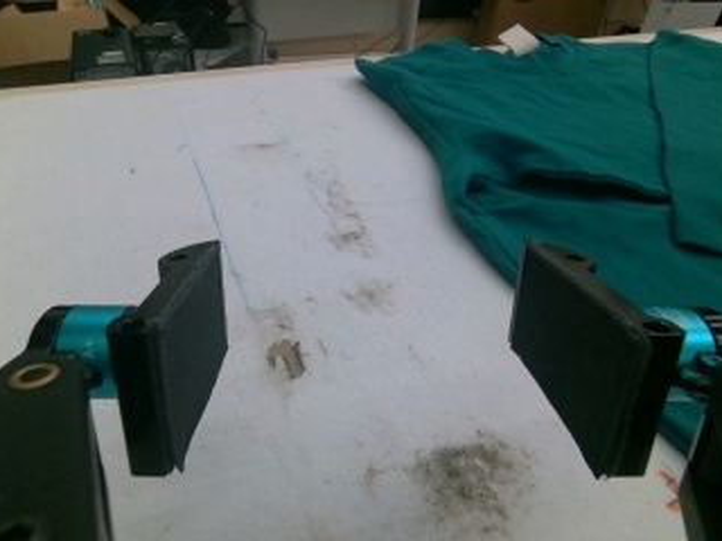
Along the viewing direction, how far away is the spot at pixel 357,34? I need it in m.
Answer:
2.005 metres.
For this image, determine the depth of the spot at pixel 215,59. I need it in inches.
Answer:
85.1 inches.
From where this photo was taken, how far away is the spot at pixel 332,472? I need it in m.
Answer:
0.132 metres.
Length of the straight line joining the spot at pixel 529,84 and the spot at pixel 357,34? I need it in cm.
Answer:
183.8 centimetres.
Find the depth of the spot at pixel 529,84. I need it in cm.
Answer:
37.0 centimetres.
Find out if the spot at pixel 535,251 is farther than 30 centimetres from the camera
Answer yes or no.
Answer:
No.
